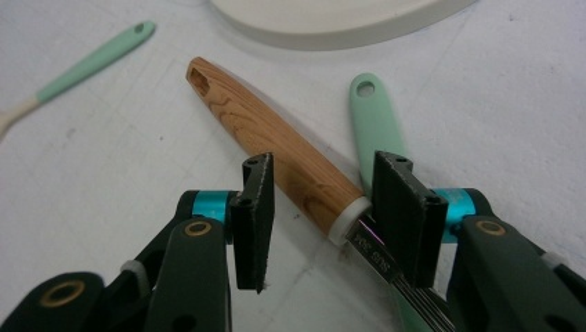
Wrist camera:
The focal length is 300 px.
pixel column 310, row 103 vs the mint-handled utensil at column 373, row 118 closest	the mint-handled utensil at column 373, row 118
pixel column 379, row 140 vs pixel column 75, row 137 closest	pixel column 379, row 140
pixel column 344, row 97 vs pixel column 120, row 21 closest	pixel column 344, row 97
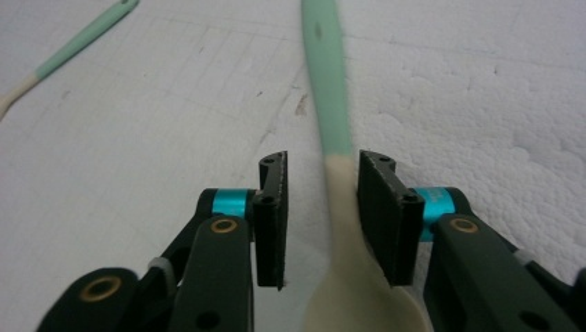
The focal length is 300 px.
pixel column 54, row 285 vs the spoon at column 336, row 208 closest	the spoon at column 336, row 208
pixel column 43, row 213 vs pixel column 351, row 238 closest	pixel column 351, row 238
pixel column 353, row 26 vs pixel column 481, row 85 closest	pixel column 481, row 85
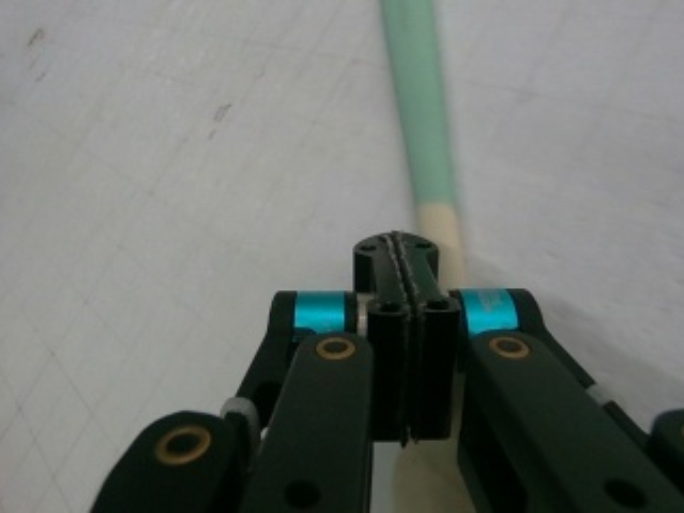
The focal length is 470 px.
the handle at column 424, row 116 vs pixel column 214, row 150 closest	the handle at column 424, row 116
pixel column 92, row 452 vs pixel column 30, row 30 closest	pixel column 92, row 452
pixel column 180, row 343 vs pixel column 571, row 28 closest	pixel column 571, row 28
